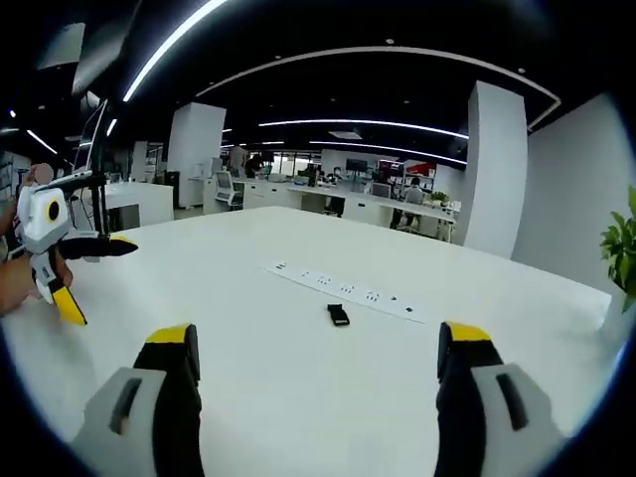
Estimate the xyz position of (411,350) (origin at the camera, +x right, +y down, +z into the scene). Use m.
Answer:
(0.107, 0.128, 0.191)

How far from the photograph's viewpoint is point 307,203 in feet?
9.665

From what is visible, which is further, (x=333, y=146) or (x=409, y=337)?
(x=333, y=146)

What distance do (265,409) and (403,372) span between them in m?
0.133

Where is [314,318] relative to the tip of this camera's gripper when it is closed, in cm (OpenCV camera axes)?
(-1.4, 4.5, 11.4)

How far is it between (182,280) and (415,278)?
1.380 ft

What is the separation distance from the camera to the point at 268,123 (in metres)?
4.587

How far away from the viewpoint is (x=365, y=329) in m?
0.228

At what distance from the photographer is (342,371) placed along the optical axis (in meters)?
0.164

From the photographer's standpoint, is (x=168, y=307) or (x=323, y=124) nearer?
(x=168, y=307)

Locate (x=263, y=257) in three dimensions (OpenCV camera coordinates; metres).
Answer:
(-0.106, 0.043, 0.405)

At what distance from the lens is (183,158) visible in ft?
11.951

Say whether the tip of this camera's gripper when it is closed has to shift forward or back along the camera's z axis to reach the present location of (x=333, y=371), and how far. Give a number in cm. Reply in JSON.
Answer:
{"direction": "forward", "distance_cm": 3.7}

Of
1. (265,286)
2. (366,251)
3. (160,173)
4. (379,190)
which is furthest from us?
(160,173)

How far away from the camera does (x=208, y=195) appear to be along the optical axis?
340.4cm

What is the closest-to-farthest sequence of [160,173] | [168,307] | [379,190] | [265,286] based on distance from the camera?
[168,307], [265,286], [379,190], [160,173]

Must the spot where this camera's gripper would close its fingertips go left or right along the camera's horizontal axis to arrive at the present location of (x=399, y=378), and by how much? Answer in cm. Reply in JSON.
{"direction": "right", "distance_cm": 6.8}

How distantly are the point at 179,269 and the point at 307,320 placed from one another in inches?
9.39

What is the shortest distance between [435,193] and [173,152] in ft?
20.098

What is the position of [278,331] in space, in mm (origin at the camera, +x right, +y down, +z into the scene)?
(-42, 105, 211)

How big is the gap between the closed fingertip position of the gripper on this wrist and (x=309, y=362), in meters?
0.081

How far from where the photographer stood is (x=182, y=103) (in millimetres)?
3474

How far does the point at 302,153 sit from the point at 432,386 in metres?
5.083

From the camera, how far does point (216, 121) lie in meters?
4.028

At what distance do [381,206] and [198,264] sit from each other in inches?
76.34

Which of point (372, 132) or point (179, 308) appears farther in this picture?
point (372, 132)

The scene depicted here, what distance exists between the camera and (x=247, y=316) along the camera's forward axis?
22.7 cm
